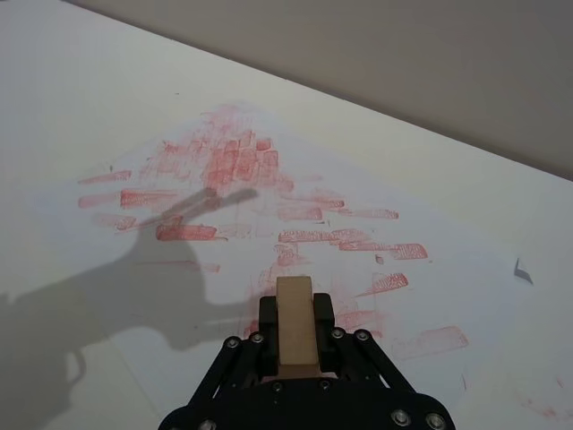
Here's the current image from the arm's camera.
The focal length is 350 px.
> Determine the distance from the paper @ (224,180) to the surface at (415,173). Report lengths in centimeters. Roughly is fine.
~14 centimeters.
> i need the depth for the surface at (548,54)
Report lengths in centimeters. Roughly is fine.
~24 centimeters.
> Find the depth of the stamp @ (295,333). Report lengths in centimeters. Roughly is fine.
~15 centimeters.
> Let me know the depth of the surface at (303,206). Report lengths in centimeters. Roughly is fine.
~25 centimeters.
